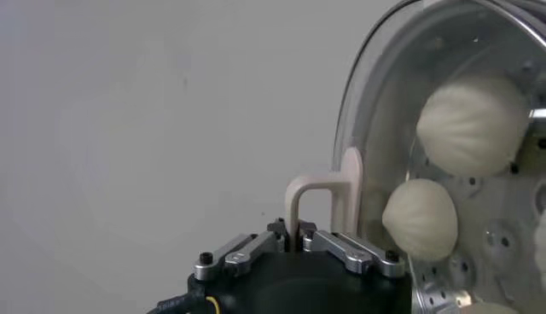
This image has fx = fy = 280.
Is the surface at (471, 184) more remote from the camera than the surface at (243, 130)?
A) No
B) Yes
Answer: A
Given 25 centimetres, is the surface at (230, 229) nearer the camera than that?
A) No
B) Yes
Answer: A
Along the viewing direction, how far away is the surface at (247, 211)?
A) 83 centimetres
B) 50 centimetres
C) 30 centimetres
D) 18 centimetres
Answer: B
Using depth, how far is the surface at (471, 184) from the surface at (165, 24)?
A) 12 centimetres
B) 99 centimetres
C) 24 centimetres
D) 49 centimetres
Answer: D
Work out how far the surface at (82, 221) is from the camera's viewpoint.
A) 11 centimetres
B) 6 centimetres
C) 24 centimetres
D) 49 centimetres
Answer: D
